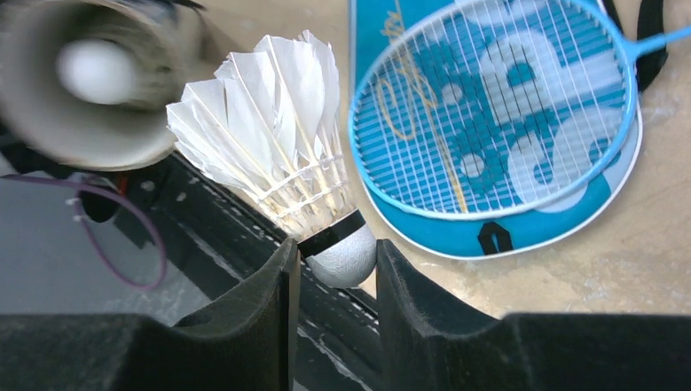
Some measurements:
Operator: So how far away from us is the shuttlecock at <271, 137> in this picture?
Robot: 12.5 centimeters
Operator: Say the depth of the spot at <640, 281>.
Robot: 31.3 centimeters
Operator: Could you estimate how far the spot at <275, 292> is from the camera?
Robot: 9.1 centimeters
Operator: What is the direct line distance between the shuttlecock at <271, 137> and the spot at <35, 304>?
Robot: 67.2 centimeters
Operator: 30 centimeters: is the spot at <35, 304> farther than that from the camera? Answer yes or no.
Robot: yes
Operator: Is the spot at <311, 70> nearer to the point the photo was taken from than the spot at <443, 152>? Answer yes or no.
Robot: yes
